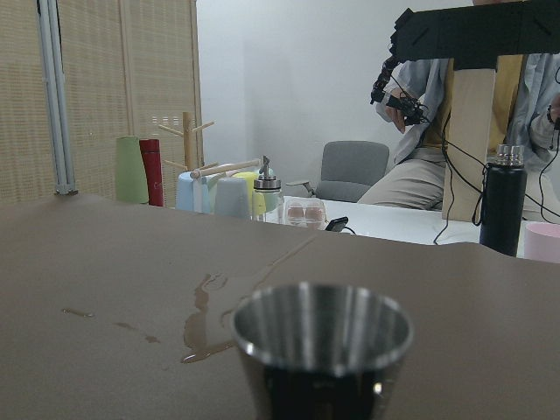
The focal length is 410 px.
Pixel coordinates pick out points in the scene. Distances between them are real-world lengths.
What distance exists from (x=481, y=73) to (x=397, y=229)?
1.466 ft

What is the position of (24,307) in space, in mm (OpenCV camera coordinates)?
(-246, 91, 389)

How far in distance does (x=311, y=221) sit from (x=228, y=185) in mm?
284

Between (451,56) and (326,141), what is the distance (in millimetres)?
1573

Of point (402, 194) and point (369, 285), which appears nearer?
point (369, 285)

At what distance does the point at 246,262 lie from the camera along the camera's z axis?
511 millimetres

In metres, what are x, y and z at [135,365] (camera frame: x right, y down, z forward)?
(-0.108, 0.113, 0.301)

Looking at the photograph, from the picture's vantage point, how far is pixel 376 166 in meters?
2.339

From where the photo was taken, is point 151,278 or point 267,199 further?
point 267,199

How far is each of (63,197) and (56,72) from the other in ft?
0.865

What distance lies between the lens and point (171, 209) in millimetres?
780

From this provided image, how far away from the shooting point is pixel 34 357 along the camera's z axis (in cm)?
31.0

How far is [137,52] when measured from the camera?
168.5 centimetres

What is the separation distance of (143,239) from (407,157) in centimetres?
121.8

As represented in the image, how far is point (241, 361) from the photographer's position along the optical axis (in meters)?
0.296

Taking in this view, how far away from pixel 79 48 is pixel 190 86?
640mm

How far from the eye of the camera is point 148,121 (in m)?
1.786

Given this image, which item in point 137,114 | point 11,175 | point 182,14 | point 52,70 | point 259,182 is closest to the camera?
point 259,182

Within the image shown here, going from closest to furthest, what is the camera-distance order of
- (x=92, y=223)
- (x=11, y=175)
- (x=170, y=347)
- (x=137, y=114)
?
(x=170, y=347) < (x=92, y=223) < (x=11, y=175) < (x=137, y=114)

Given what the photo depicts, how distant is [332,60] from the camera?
2.487m

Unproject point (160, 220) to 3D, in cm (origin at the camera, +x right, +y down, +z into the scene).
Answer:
(-20.9, 1.3, 70.8)

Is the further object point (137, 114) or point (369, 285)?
point (137, 114)

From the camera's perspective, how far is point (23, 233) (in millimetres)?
630
